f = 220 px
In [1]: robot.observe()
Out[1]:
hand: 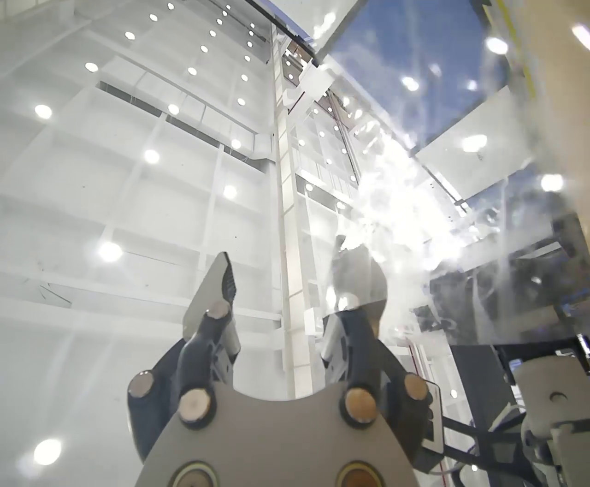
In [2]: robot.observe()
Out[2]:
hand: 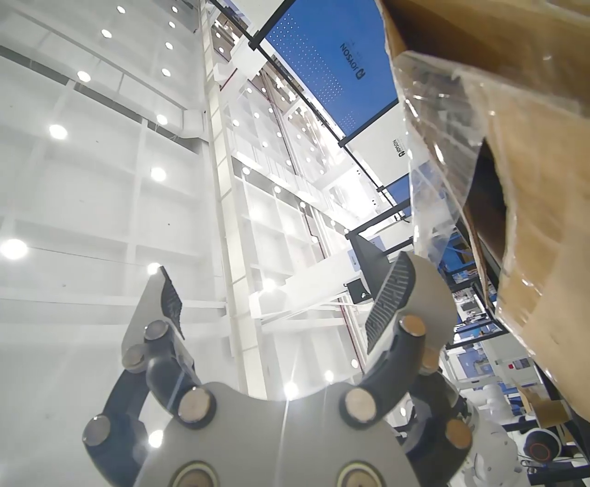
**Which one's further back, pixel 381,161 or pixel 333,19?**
Pixel 381,161.

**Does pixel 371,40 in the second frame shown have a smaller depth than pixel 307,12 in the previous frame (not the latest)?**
No.

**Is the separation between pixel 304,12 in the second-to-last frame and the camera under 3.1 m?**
Yes.

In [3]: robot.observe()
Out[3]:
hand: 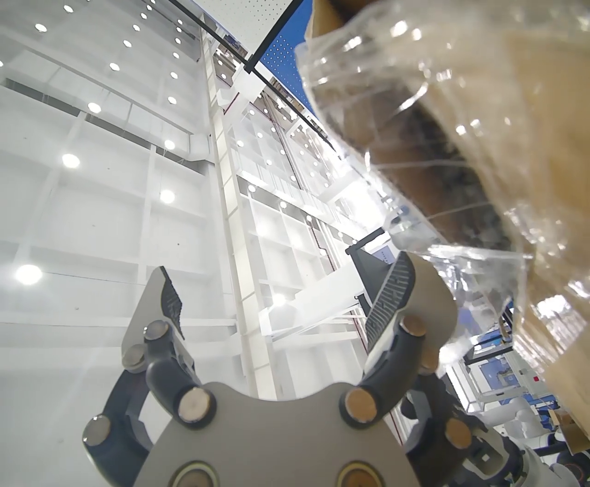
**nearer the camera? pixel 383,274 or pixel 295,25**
Pixel 383,274.

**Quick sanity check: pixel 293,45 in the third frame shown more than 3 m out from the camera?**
No.

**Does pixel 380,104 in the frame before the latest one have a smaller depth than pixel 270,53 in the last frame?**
No.

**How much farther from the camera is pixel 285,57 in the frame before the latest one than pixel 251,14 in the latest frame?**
0.30 m.

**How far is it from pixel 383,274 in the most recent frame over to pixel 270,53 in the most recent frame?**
1.91 m.

